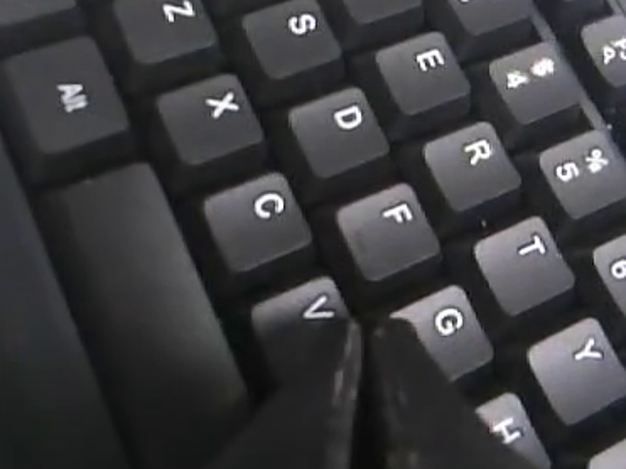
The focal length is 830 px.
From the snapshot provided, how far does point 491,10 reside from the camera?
0.499 feet

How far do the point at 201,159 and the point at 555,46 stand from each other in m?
0.071

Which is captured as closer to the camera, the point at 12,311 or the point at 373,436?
the point at 373,436

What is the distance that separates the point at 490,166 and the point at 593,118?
0.99 inches

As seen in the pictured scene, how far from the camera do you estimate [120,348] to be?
12.7 cm

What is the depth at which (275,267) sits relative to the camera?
13.3 cm

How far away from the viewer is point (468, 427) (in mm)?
85

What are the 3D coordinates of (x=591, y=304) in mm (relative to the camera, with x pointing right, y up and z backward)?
(48, -12, -142)

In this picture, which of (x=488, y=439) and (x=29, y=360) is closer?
(x=488, y=439)

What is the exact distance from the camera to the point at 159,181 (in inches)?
5.34

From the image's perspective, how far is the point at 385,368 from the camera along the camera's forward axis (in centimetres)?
9.9

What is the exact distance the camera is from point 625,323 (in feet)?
0.455

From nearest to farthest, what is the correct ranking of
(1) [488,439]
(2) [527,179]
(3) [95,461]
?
1. (1) [488,439]
2. (3) [95,461]
3. (2) [527,179]

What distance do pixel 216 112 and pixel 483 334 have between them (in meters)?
0.057

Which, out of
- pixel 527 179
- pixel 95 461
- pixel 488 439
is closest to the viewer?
pixel 488 439

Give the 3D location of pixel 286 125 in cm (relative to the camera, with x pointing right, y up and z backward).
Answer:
(-0.5, 1.8, -13.9)

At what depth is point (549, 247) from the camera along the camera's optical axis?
5.53 inches

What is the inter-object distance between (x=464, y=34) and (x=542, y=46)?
1.5cm

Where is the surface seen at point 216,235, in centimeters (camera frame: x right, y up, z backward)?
(-1.5, 0.0, -13.2)

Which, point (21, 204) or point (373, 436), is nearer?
point (373, 436)

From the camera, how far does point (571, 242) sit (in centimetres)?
14.4

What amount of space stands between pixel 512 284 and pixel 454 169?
2.2 centimetres

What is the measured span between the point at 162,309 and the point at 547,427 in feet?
0.208
